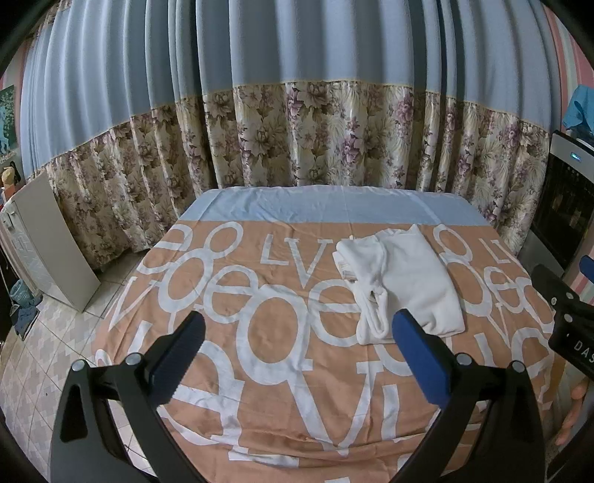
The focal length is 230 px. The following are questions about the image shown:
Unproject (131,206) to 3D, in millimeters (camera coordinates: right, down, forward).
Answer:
(-1042, -238, 1144)

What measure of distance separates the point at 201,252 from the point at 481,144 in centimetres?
118.0

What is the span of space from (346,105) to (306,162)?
0.31m

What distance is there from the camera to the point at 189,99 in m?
0.73

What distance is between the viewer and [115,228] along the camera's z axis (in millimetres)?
1264

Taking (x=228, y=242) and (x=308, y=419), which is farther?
(x=228, y=242)

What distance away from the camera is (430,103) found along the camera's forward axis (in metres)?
0.66

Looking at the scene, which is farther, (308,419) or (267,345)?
(267,345)

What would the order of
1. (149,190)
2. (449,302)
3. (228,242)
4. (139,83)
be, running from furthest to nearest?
(149,190) > (139,83) > (228,242) > (449,302)

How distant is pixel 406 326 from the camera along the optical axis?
0.310 feet

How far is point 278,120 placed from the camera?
2.895 ft

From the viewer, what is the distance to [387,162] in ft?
2.89

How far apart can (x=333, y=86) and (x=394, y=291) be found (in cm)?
81.4

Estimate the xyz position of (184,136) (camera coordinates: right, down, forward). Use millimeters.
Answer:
(-490, -467, 828)

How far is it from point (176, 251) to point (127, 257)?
1339mm

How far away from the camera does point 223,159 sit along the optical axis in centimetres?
94.0

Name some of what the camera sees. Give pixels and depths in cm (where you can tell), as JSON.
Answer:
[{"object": "white appliance", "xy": [48, 253]}, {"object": "small white garment", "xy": [401, 282], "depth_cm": 34.9}]

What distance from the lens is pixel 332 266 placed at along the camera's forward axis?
1.508 ft
